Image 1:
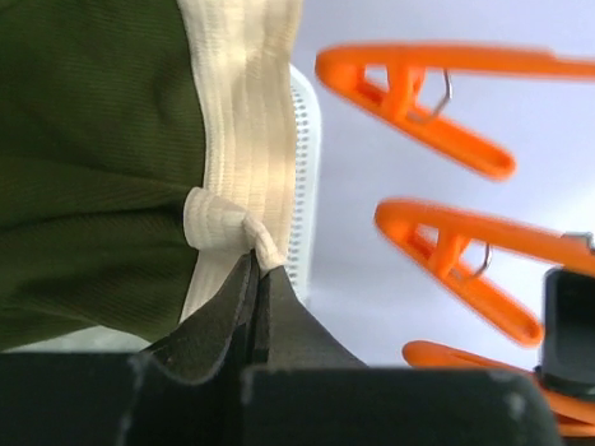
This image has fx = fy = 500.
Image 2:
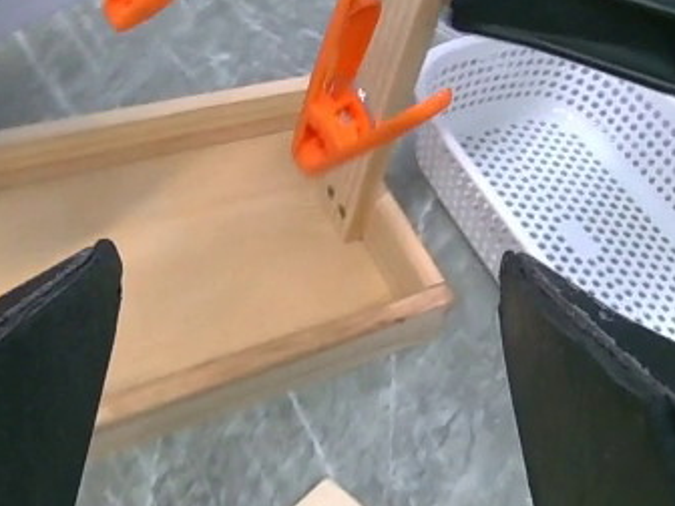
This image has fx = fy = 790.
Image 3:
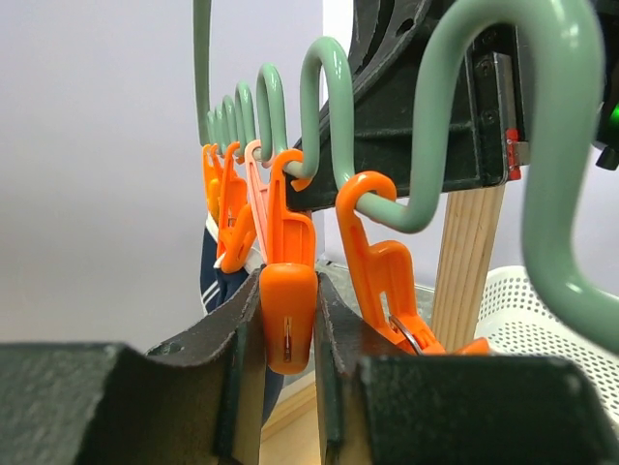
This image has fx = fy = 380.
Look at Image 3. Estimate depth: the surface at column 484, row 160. 14.6cm.
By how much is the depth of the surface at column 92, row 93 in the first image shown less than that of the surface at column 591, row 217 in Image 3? 45.0cm.
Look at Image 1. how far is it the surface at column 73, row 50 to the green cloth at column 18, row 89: 2.3cm.
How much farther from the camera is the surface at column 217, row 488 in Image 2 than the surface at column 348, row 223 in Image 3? 38.2cm.
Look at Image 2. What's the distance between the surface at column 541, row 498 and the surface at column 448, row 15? 16.7cm.
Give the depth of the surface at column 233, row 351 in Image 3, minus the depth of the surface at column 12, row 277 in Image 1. -8.1cm.
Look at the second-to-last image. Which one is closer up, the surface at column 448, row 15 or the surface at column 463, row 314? The surface at column 448, row 15.
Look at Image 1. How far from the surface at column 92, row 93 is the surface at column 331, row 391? 15.3cm.
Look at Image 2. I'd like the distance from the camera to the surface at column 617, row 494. 8.9cm.
